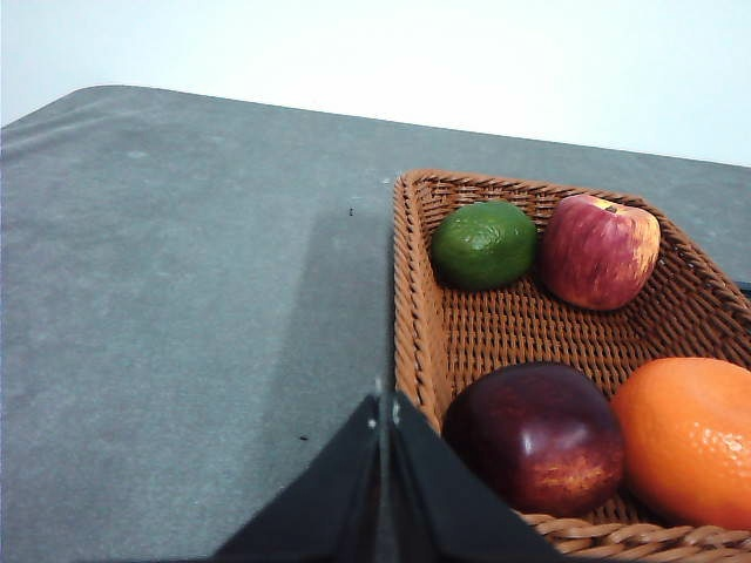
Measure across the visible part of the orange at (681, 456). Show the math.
Actual size ≈ 6.8 cm
Edges: (681, 358), (681, 519)
Size in pixels = 519 − 358 = 161 px
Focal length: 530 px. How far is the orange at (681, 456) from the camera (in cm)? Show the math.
Depth = focal length × actual size ÷ size in pixels = 530 × 6.8 ÷ 161 = 22.4 cm
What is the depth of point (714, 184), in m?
0.659
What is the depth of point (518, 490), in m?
0.188
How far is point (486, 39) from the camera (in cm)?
65.2
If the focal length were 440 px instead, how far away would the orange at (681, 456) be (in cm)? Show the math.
Depth = focal length × actual size ÷ size in pixels = 440 × 6.8 ÷ 161 = 18.6 cm
